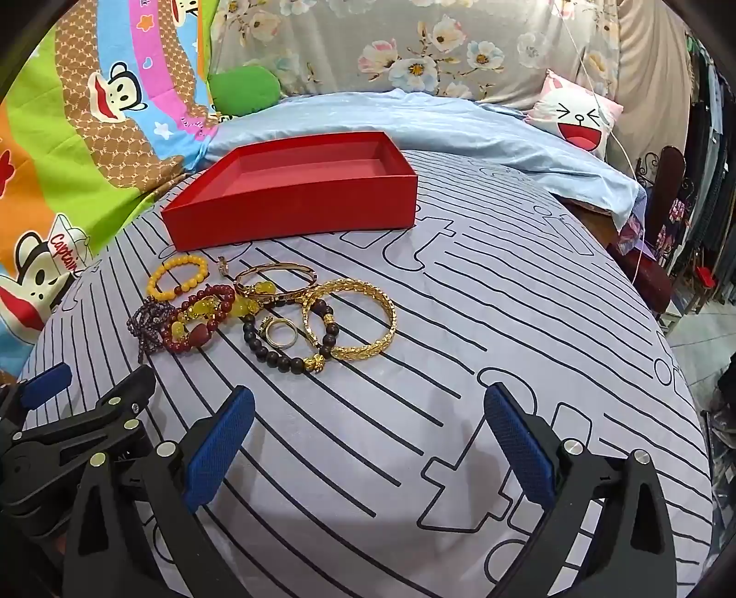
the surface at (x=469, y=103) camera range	93.7 cm
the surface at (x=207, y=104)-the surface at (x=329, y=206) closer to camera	The surface at (x=329, y=206)
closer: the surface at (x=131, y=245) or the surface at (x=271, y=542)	The surface at (x=271, y=542)
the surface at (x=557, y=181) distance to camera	49.6 cm
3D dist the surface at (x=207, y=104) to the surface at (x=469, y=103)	103.1 cm
